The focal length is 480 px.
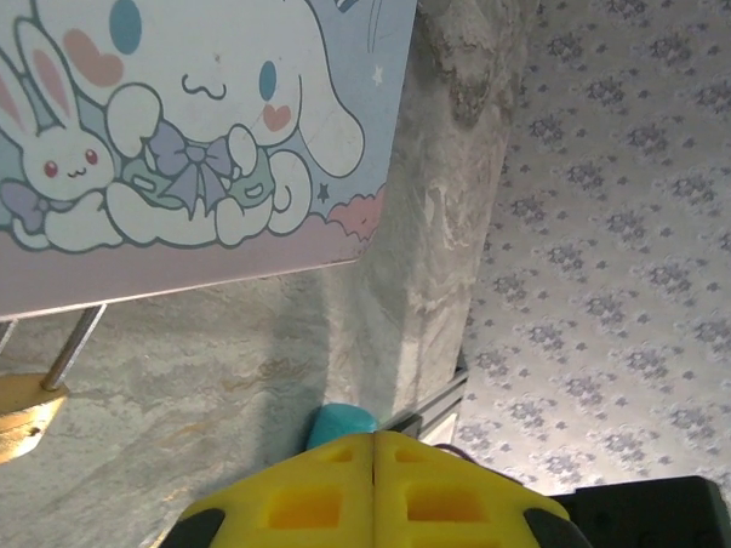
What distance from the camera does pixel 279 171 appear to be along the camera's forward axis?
0.116 metres

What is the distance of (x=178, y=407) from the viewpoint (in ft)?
0.676

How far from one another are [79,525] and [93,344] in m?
0.071

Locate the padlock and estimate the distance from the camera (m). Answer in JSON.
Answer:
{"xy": [12, 418], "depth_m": 0.124}

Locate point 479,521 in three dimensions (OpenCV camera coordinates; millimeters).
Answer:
(15, 33, 63)

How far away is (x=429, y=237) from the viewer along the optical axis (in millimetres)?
436

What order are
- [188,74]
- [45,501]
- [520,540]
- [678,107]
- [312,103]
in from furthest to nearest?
[678,107] > [45,501] > [312,103] > [188,74] > [520,540]

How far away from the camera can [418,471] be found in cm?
7.3

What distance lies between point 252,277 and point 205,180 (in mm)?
29

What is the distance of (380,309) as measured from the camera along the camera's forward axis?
0.374 m

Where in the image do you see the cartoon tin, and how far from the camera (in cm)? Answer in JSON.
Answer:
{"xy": [212, 109], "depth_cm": 9.4}

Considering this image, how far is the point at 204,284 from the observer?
10.2 cm

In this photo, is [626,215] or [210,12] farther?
[626,215]

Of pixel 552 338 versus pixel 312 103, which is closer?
pixel 312 103

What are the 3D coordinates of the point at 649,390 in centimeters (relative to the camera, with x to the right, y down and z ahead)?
(37.1, 15.3, 61.6)

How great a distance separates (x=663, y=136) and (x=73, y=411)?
2.305 feet

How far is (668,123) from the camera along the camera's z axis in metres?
0.613

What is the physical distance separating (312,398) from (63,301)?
0.246m

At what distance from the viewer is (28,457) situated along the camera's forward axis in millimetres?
152
